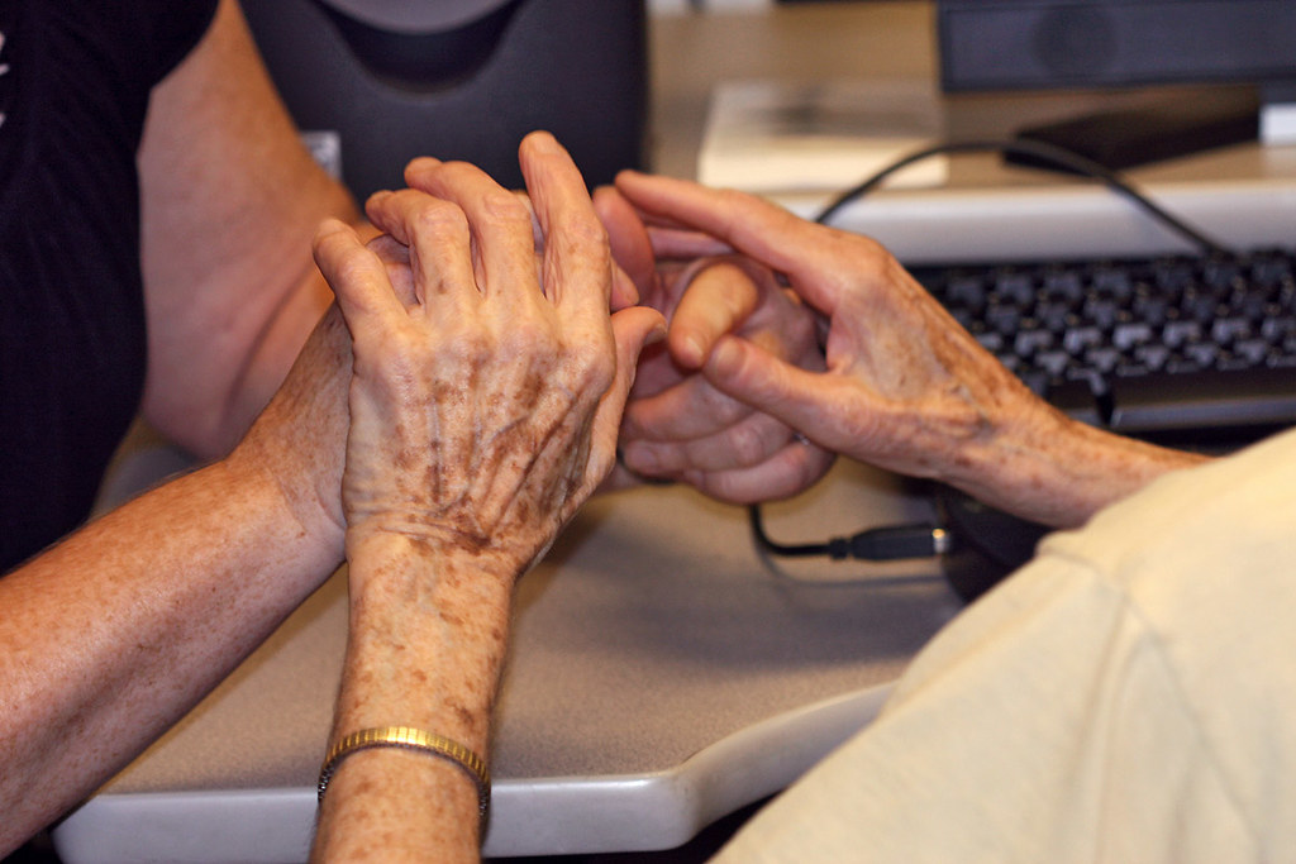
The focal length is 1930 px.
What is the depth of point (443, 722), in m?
0.741
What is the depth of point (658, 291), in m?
0.973
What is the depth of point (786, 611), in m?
0.887
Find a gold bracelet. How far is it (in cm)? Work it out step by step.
Pixel: (411, 744)
Edges: (333, 745), (489, 772)
Apparent size = √((489 − 333)² + (772 − 745)²) = 158 px
Real size ≈ 6.0 cm
Distance from the camera = focal length × real size / apparent size = 1930 × 6.0 / 158 = 73.3 cm
